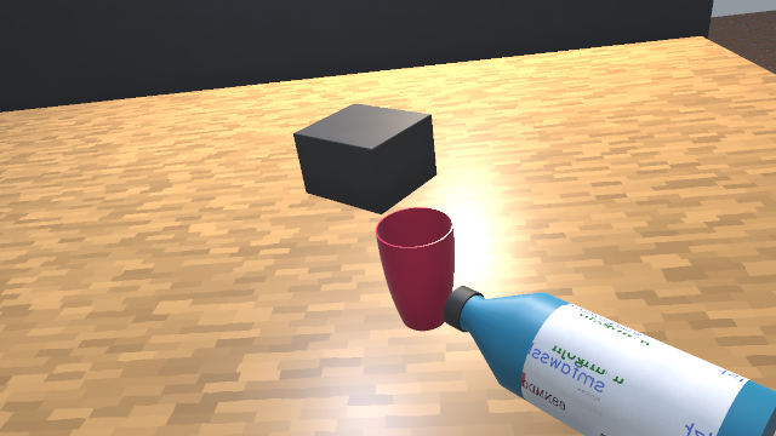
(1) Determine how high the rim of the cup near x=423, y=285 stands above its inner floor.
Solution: 0.080m.
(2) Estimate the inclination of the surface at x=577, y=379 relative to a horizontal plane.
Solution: 53°.
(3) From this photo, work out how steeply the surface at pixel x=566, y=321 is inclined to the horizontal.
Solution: 4°.
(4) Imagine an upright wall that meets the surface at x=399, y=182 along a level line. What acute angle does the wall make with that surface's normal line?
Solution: 90°.
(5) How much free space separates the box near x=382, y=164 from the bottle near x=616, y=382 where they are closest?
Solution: 0.203m.
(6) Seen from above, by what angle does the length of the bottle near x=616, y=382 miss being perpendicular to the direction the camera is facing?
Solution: 46°.
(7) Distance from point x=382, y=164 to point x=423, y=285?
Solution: 0.207m.
